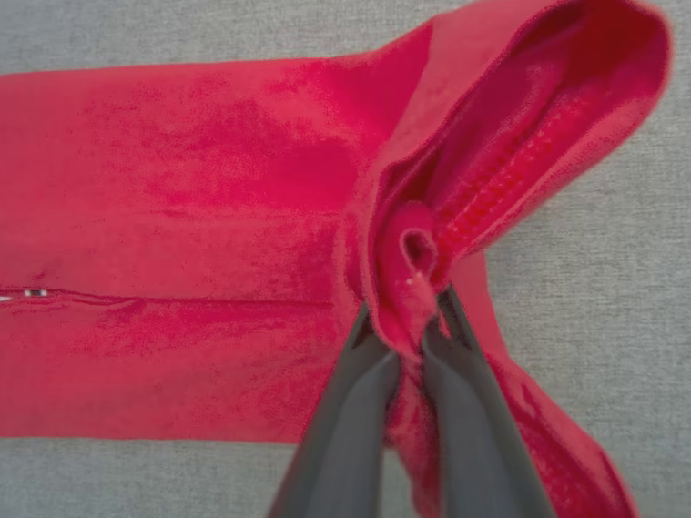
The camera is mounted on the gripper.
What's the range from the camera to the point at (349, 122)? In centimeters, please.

15.6 cm or so.

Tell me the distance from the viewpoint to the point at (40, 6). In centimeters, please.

21.2 cm, roughly.

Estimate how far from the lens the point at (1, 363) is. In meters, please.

It's roughly 0.186 m from the lens.

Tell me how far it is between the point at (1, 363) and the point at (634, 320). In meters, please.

0.232 m or so.

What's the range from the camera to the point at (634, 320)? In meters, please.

Looks like 0.135 m.

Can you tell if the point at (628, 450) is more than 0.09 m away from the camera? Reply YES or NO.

YES.

